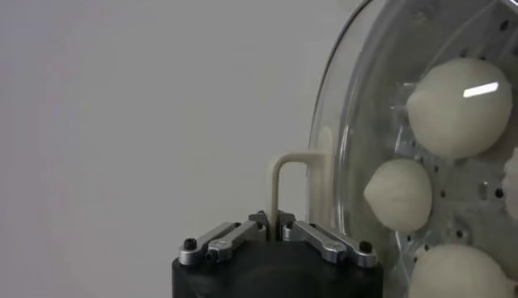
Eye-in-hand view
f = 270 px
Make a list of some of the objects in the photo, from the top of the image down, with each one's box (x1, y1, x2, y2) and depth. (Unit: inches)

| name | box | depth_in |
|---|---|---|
| white steamed bun | [407, 58, 512, 159] | 7.9 |
| white steamed bun | [364, 160, 432, 232] | 10.0 |

